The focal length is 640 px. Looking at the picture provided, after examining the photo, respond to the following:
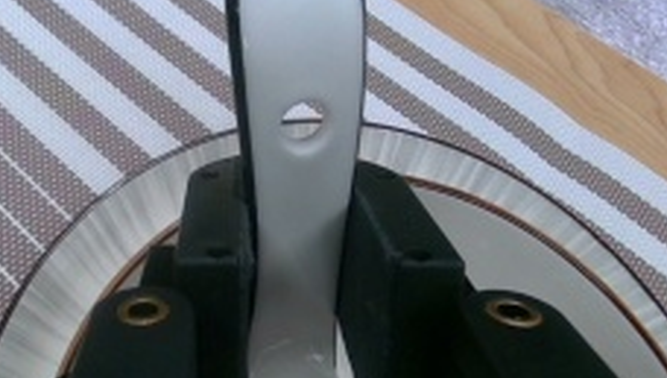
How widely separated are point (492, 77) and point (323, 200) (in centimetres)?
18.9

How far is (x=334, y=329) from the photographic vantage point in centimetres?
10.1

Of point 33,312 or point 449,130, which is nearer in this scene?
point 33,312

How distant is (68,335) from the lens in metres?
0.138

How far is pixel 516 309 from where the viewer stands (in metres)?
0.078

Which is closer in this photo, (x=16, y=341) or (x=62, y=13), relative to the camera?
(x=16, y=341)

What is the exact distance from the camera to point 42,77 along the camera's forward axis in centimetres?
21.4

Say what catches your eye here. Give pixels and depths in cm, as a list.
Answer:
- white ceramic spoon (296, 197): 9.0 cm
- white plate (77, 273): 14.8 cm

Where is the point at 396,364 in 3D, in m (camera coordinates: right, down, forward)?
(0.007, 0.022, 0.082)

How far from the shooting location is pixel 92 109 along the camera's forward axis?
21.3 centimetres

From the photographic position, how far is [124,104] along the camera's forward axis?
21.7 cm

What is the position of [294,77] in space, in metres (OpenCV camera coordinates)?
(-0.005, -0.014, 0.082)

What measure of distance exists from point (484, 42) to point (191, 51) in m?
0.120

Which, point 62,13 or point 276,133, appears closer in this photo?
point 276,133

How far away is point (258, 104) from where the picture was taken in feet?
0.273

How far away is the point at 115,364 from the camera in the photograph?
61 millimetres

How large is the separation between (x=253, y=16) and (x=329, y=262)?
0.124 ft

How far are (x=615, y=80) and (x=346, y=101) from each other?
22.5 cm
